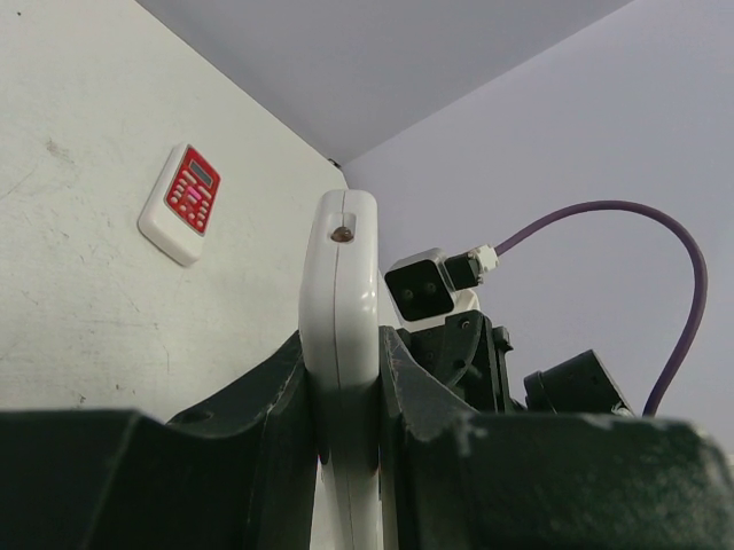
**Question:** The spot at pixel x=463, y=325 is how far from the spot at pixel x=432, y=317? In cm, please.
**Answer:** Estimated: 5.0 centimeters.

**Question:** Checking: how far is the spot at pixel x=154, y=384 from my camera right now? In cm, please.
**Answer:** Estimated at 29.1 centimeters.

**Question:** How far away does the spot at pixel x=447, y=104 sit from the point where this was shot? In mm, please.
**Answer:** 894 millimeters from the camera.

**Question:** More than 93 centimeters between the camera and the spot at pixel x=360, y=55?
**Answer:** No.

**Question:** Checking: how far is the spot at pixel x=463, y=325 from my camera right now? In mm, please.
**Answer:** The spot at pixel x=463, y=325 sits about 265 millimeters away.

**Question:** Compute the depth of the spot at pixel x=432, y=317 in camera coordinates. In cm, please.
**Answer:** It's 31.3 centimeters away.

